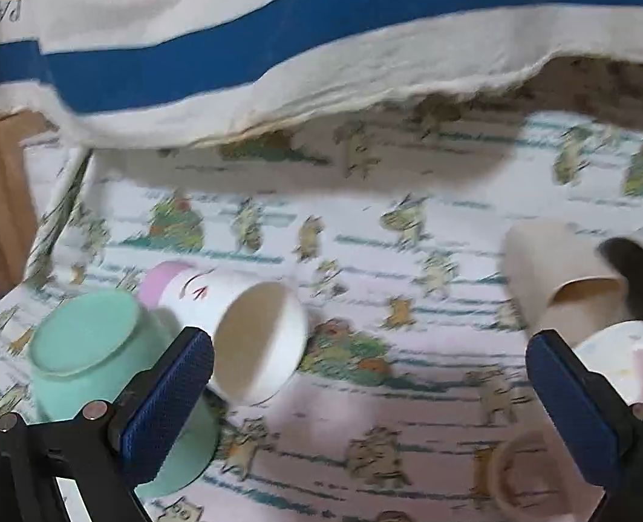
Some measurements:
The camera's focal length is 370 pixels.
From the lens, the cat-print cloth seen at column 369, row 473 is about 18 cm away.
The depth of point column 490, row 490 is 16 cm.
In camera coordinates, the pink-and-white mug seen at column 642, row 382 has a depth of 10 cm.
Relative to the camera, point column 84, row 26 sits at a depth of 25 cm.
